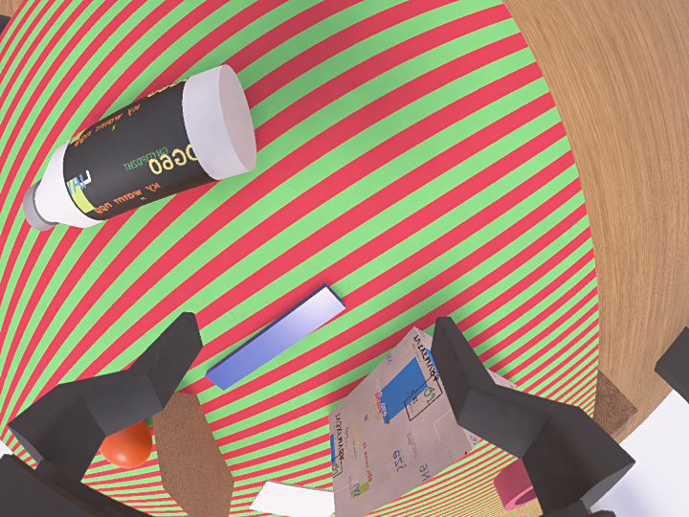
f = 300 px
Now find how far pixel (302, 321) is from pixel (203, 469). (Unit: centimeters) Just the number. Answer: 16.2
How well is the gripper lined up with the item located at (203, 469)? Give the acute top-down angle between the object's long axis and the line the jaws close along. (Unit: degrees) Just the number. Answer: 88
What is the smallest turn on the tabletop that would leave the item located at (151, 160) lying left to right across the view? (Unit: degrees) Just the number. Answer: 11
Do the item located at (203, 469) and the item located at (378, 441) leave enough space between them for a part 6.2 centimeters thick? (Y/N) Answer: Y
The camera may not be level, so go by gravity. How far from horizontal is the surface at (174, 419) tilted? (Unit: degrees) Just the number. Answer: 90
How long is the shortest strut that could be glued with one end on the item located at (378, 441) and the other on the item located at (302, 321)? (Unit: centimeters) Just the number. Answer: 4.8
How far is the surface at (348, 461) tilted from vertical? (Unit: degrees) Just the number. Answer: 0
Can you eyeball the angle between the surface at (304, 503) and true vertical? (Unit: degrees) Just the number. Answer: 90
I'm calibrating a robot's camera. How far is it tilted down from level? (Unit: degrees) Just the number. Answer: 68
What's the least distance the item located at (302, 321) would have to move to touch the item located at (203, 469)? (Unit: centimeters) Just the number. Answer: 3.1
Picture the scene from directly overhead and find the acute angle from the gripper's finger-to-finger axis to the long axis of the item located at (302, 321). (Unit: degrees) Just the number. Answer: 38
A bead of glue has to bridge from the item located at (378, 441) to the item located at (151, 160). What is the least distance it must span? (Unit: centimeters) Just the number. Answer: 13.3
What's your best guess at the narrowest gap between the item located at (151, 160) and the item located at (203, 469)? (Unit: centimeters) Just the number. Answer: 14.3
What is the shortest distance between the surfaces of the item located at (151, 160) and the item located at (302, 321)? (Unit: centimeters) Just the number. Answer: 7.4
